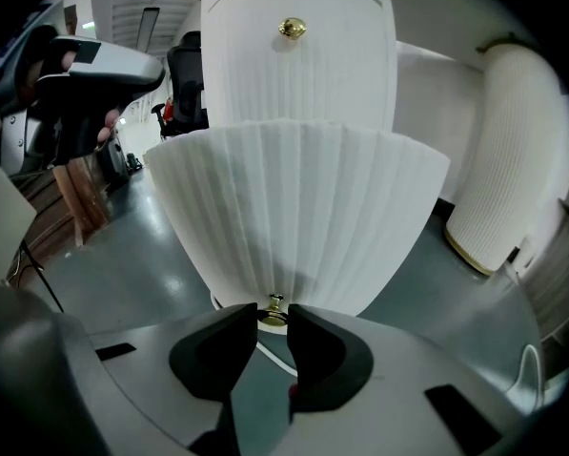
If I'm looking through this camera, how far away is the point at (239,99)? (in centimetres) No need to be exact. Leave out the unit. 14
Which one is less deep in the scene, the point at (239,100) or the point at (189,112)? point at (239,100)
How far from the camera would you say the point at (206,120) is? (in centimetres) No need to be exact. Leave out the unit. 84
